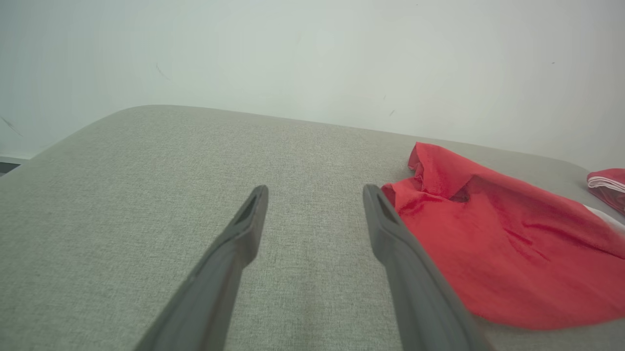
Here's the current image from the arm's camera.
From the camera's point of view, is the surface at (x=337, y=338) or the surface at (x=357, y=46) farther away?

That would be the surface at (x=357, y=46).

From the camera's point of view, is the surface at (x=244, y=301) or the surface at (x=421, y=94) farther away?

That would be the surface at (x=421, y=94).

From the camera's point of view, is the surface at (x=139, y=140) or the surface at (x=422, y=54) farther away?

That would be the surface at (x=422, y=54).

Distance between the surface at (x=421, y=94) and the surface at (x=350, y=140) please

344 mm or so.

